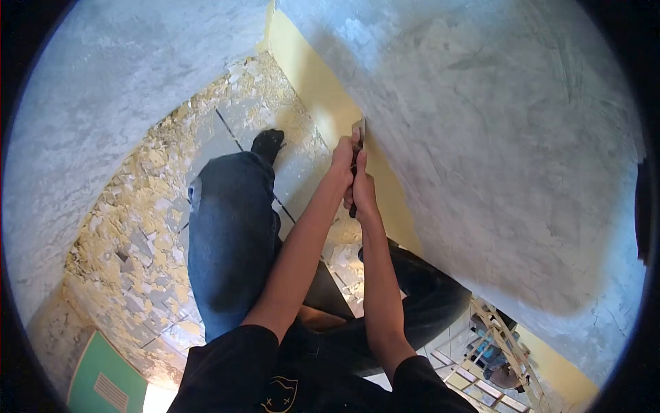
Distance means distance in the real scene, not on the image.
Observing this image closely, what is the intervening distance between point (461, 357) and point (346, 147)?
2.844 metres

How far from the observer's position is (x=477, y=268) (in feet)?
1.050

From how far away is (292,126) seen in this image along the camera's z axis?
0.701m

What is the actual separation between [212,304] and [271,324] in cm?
8.8

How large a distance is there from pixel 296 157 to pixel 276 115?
171mm

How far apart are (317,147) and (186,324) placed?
1.043 metres

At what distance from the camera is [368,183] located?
41.4 centimetres

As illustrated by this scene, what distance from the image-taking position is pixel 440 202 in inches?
13.07

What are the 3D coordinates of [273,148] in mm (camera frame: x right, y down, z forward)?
(-180, -211, 674)

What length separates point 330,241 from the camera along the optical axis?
0.868 m

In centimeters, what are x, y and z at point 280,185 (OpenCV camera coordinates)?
(-17.0, -9.3, 75.1)

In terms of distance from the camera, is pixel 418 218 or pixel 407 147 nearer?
pixel 407 147

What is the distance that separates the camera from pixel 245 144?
2.218ft

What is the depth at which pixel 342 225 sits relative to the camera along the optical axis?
86.2cm

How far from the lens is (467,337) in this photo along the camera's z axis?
5.174 ft

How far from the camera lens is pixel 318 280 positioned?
70.7 centimetres

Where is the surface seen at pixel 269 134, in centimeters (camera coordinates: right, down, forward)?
(-19.8, -26.4, 68.0)

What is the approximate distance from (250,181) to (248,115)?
0.531 metres

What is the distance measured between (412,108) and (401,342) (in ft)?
1.284
